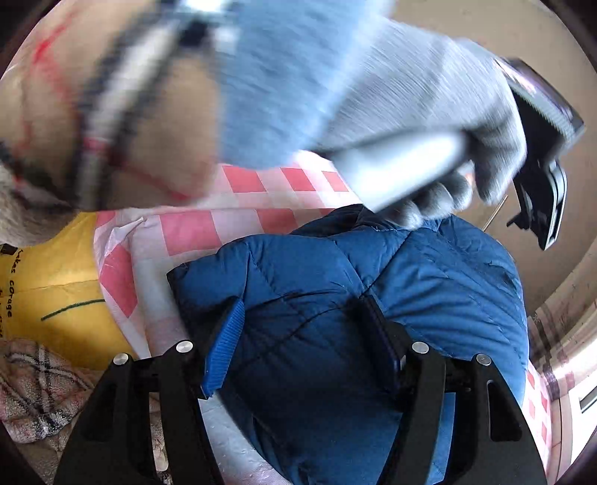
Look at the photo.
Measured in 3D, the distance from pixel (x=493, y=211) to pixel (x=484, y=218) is 6.3 cm.
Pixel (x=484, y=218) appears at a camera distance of 87.0 cm.
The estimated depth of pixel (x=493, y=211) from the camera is 82.5 cm.
